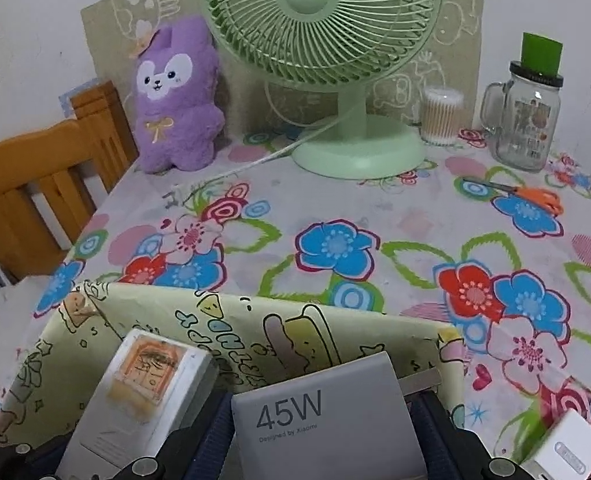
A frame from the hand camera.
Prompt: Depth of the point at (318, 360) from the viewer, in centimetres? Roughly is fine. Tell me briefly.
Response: Somewhere near 15 centimetres.

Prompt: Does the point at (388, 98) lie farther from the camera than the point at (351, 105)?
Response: yep

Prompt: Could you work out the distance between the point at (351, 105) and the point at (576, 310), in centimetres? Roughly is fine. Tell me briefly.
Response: Somewhere around 33 centimetres.

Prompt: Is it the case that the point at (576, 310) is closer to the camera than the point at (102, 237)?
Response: yep

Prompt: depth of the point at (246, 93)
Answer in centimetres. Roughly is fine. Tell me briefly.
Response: 52 centimetres.

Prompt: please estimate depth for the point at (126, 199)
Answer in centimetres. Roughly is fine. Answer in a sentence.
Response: It's 45 centimetres away.

